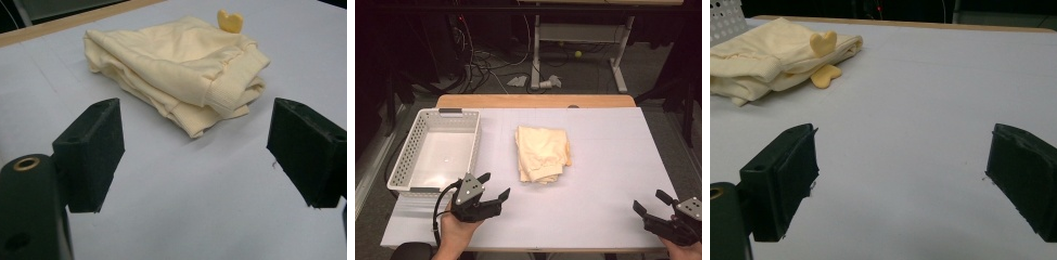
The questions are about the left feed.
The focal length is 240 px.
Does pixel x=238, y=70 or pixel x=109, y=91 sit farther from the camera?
pixel x=109, y=91
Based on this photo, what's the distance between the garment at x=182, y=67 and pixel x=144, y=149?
8.2 cm
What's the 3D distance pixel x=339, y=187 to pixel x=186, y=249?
11.6 cm
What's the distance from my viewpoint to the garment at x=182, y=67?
21.3 cm
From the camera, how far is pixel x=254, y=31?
37.9 cm
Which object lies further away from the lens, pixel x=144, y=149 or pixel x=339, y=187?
pixel x=144, y=149
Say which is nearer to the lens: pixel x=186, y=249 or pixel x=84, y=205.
pixel x=84, y=205
